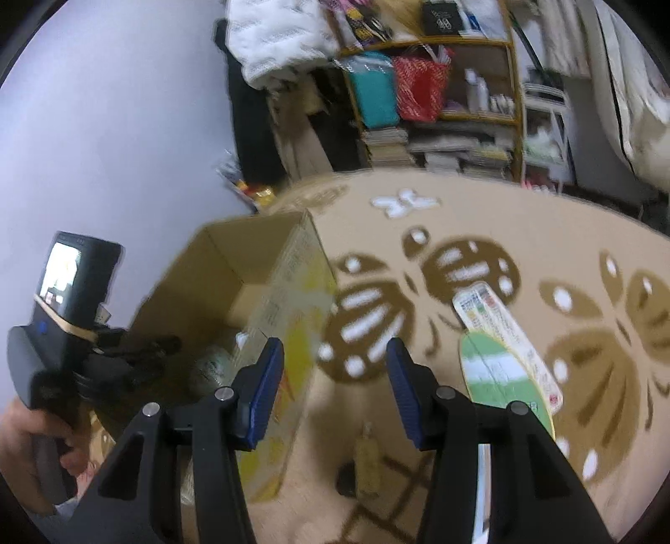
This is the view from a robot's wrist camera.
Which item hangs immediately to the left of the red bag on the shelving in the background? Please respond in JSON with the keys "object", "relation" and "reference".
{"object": "teal bag", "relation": "next to", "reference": "red bag"}
Which is the closer of the two, the spot at (509, 335) or the cluttered bookshelf at (440, 105)?
the spot at (509, 335)
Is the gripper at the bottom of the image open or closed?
The gripper is open.
Tell me the distance between the camera and the spot at (304, 392).
about 21.7 centimeters
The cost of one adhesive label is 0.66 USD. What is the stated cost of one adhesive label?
0.66 USD
Work out how far the spot at (264, 160) is from the camera's viewpoint.
about 100.3 centimeters
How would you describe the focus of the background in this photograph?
The background appears somewhat soft and blurry.
